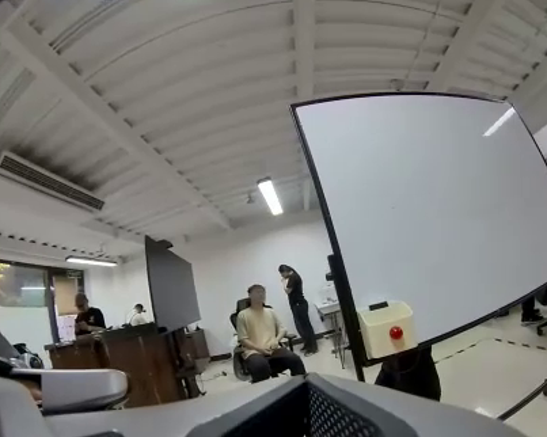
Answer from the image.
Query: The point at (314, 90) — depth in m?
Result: I'd say 2.21 m.
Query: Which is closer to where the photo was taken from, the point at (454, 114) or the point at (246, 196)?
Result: It's the point at (454, 114).
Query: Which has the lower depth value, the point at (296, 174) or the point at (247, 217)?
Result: The point at (296, 174), I think.
